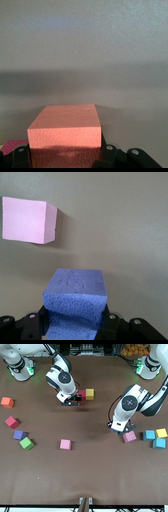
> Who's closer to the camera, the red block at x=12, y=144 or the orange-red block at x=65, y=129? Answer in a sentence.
The orange-red block is nearer.
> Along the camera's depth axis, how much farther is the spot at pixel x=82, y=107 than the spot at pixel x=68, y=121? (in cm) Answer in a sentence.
The spot at pixel x=82, y=107 is farther by 4.1 centimeters.
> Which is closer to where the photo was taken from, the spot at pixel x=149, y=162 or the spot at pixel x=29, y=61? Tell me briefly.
The spot at pixel x=149, y=162, I think.
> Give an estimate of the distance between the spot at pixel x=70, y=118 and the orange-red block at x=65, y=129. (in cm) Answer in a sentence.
I get 2.0 centimeters.
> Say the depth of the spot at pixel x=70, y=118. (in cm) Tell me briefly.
Roughly 12.2 centimeters from the viewpoint.
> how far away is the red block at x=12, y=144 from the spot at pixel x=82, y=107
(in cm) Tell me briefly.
Just about 10.7 centimeters.
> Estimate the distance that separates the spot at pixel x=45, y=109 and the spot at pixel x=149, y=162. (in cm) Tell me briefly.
Straight line: 10.7 centimeters.
